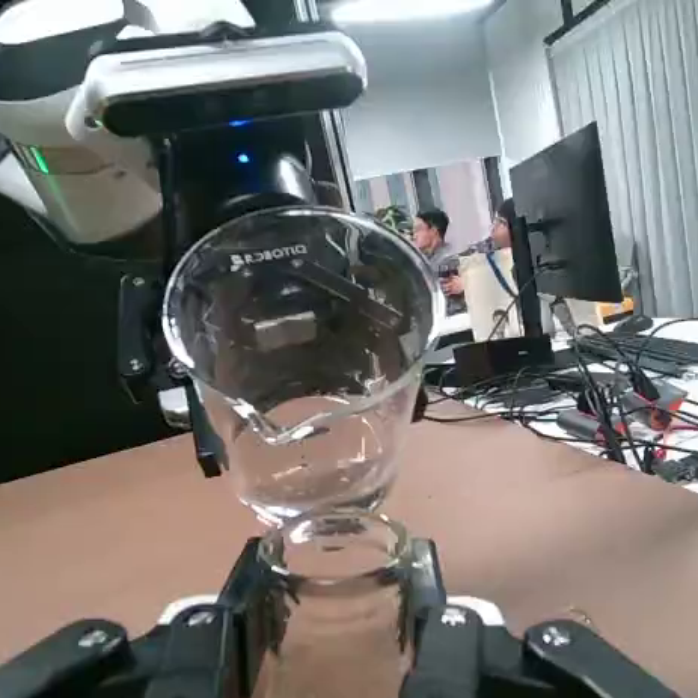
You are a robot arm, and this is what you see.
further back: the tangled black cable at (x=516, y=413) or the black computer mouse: the black computer mouse
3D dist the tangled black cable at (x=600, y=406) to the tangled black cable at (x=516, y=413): 24 centimeters
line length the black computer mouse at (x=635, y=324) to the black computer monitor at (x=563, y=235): 41 centimeters
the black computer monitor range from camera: 121 centimeters
